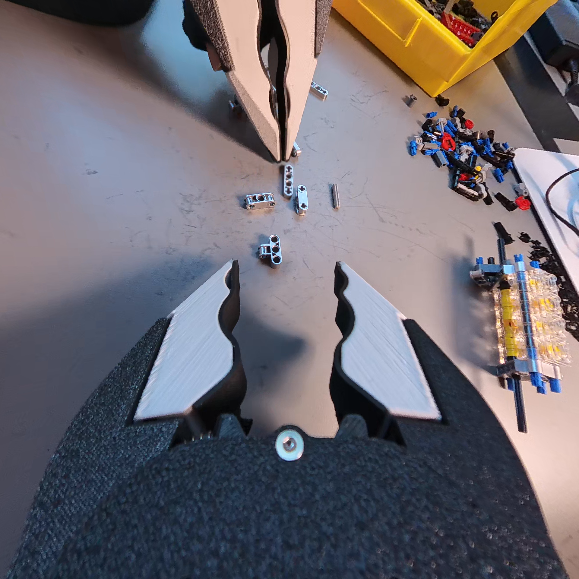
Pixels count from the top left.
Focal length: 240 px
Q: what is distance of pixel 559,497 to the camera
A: 166 millimetres
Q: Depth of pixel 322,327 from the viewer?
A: 168 millimetres
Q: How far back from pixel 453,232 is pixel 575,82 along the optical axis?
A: 155 millimetres
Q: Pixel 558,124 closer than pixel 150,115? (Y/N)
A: N
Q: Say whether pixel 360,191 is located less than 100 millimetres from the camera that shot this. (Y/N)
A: N
